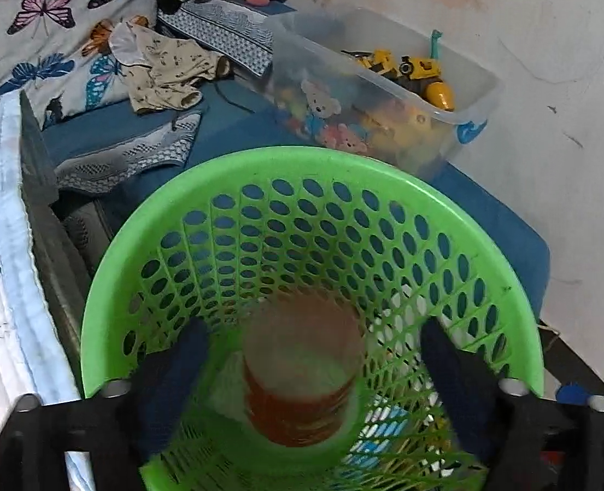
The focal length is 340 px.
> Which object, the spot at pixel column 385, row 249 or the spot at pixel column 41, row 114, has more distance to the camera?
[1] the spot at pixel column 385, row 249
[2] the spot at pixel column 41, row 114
[2] the spot at pixel column 41, row 114
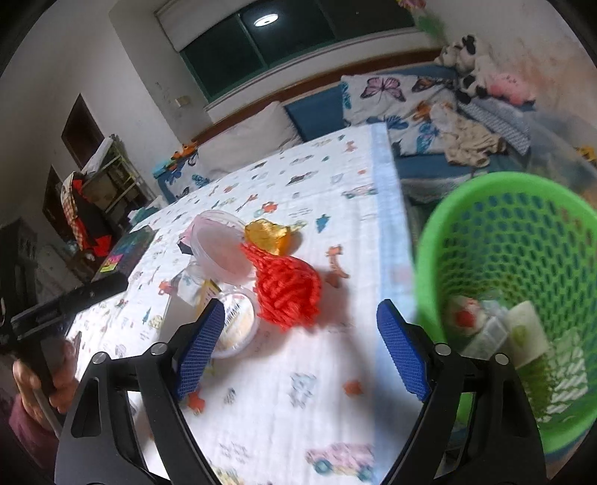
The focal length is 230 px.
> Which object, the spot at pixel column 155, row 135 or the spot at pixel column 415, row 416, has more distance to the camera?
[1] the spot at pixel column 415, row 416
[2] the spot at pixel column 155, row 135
[2] the spot at pixel column 155, row 135
